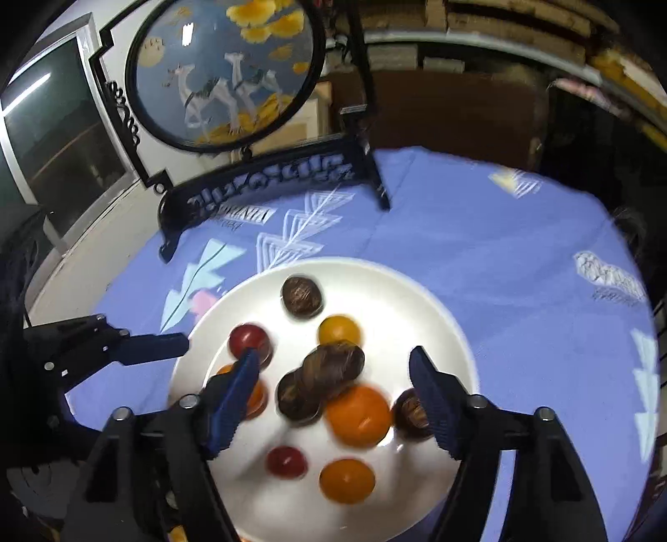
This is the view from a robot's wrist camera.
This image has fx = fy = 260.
Can I get the width of the dark brown fruit at x=302, y=296? [centimetres] about 3.6 cm
